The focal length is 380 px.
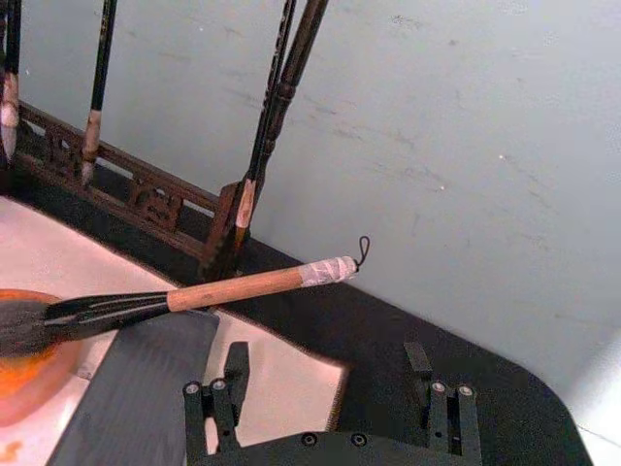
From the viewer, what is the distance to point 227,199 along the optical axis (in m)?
0.294

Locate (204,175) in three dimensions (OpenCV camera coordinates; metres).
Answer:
(-0.133, -0.074, 0.486)

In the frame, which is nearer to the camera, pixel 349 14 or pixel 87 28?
pixel 349 14

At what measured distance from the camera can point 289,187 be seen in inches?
18.10

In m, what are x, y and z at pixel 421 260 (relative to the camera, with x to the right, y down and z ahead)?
(0.132, 0.032, 0.446)

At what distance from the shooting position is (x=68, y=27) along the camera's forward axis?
0.469 meters

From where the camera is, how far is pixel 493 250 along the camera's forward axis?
41.9cm

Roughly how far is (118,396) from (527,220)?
1.307 feet

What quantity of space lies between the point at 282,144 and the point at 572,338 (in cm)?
39.8

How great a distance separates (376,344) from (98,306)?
0.265m

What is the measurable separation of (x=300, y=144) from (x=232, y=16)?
0.154 metres

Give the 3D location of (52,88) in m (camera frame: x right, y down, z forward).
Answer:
(-0.342, -0.194, 0.506)

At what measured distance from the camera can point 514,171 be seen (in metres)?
0.386

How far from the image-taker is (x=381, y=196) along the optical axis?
17.05 inches

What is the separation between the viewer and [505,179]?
0.391 metres

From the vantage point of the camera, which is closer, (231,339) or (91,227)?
(231,339)

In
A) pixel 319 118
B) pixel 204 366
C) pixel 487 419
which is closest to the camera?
pixel 204 366

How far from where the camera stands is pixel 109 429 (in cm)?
19.5

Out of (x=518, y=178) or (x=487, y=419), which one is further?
(x=518, y=178)

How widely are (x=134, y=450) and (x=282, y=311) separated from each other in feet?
0.664

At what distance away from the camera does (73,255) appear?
13.51 inches

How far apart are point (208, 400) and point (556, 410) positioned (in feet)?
1.373

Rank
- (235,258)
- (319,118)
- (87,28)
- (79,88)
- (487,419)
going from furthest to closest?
(79,88)
(87,28)
(319,118)
(487,419)
(235,258)
